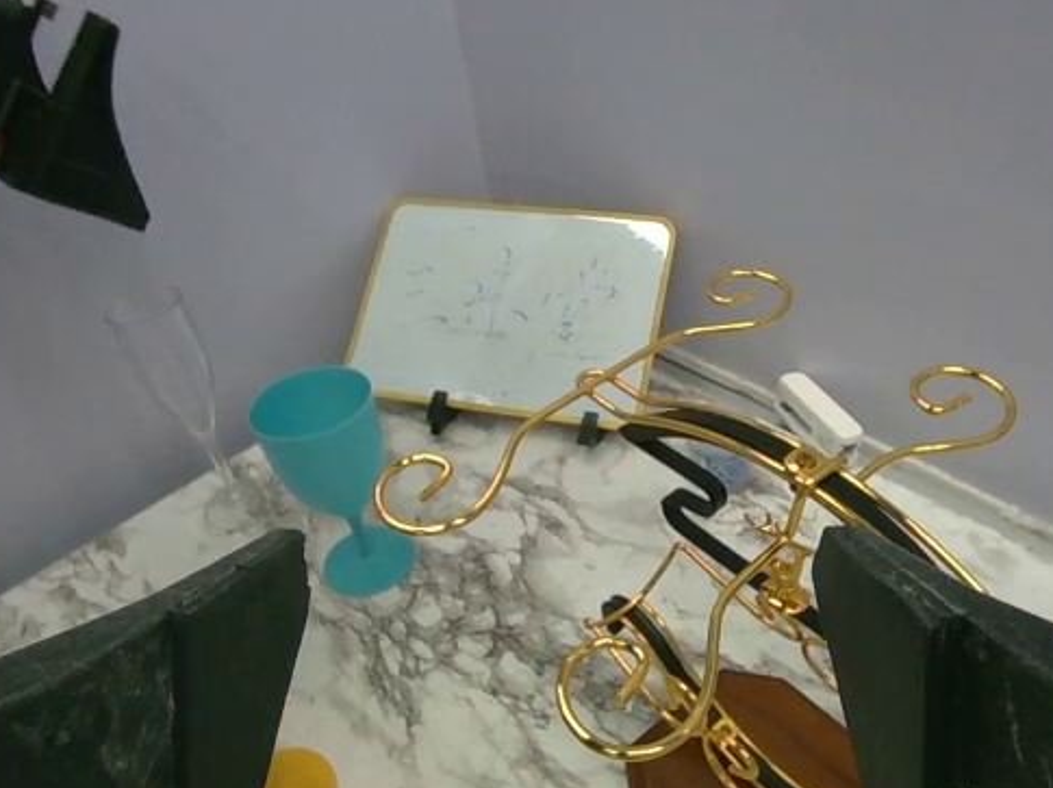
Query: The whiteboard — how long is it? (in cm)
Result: Maybe 29.7 cm.
